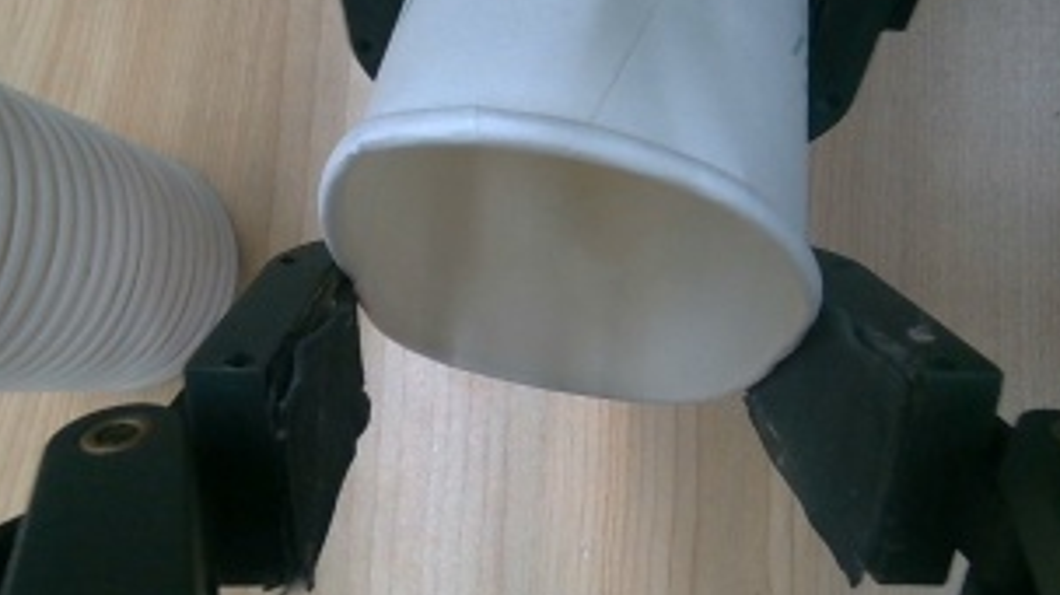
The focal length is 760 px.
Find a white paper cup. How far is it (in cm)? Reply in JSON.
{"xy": [606, 40], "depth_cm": 6.8}
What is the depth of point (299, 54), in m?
0.227
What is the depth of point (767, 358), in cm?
9.1
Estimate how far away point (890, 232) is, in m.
0.185
